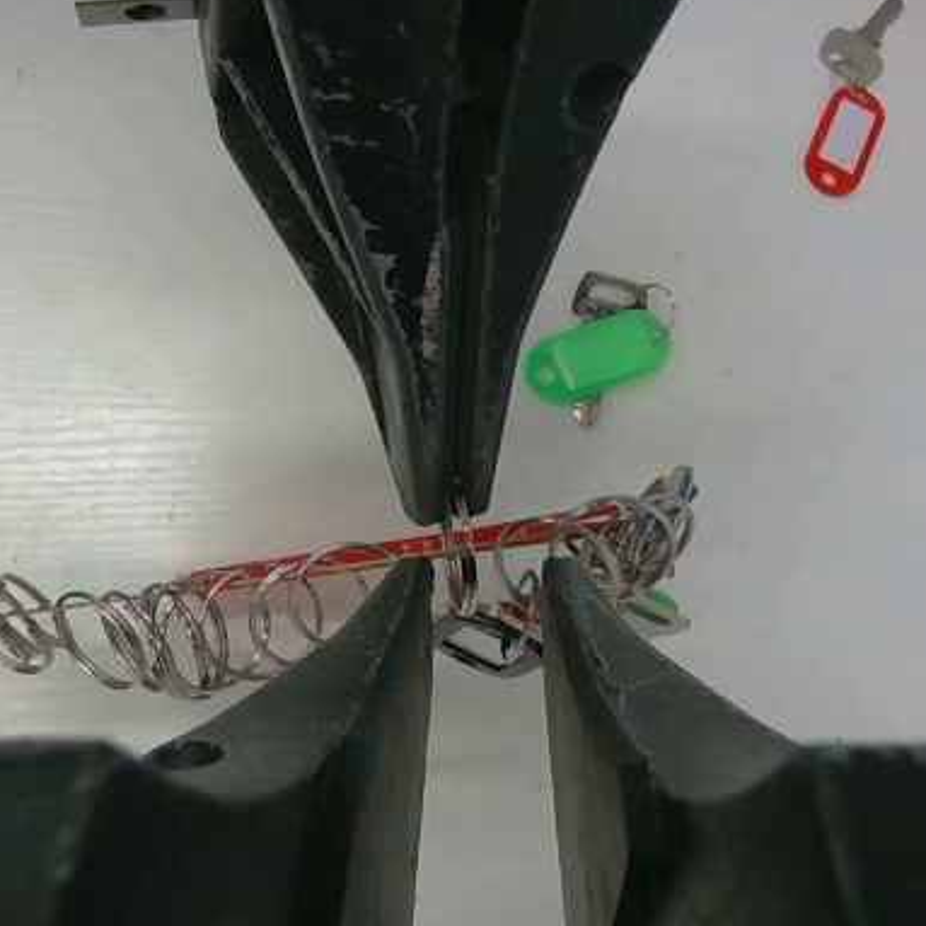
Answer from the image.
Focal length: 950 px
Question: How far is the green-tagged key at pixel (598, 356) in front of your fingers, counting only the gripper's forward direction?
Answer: 12.8 cm ahead.

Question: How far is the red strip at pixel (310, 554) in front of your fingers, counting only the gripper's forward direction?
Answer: 6.4 cm ahead.

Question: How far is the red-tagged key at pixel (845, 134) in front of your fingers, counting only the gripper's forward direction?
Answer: 23.1 cm ahead.

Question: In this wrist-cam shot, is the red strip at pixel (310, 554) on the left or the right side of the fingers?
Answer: That's left.

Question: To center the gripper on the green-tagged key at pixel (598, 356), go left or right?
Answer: Hmm, right.

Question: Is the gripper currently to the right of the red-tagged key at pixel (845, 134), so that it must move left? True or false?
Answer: False

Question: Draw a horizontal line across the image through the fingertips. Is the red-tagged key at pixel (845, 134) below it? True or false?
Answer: False.

